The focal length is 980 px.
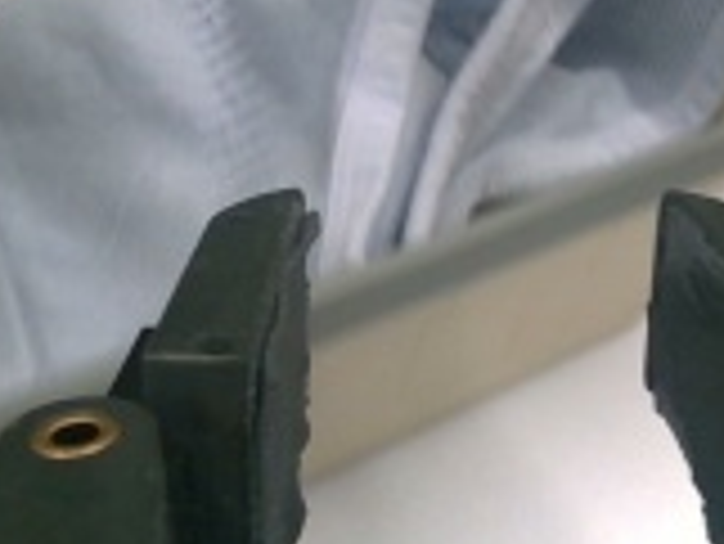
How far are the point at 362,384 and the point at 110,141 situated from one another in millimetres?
93

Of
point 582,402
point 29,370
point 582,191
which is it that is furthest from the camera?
point 582,402

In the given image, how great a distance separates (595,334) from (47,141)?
160 mm

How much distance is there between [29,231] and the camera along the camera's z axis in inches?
9.61

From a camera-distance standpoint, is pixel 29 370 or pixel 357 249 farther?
pixel 29 370

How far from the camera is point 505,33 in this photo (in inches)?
8.92

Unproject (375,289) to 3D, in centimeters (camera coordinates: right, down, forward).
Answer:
(0.3, 0.3, 17.9)

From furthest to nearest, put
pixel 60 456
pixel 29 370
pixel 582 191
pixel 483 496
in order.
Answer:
pixel 483 496 > pixel 29 370 > pixel 582 191 > pixel 60 456

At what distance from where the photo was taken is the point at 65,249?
241 mm

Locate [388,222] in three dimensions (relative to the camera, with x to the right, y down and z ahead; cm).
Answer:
(0.6, -1.1, 21.9)

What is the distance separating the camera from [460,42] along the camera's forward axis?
0.241 meters

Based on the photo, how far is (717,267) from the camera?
0.083 meters

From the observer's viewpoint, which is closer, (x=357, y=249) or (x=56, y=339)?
(x=357, y=249)

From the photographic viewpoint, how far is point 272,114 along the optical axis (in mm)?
242

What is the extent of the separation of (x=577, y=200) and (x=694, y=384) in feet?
0.377

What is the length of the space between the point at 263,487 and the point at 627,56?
22.9cm

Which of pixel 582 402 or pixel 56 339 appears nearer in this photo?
pixel 56 339

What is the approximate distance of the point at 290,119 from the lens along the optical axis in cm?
23.8

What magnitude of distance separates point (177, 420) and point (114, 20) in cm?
20.6

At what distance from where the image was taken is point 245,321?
0.076m

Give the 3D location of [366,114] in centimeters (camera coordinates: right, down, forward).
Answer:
(0.1, -3.4, 20.9)

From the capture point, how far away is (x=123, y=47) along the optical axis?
0.834 ft

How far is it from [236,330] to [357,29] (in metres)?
0.150
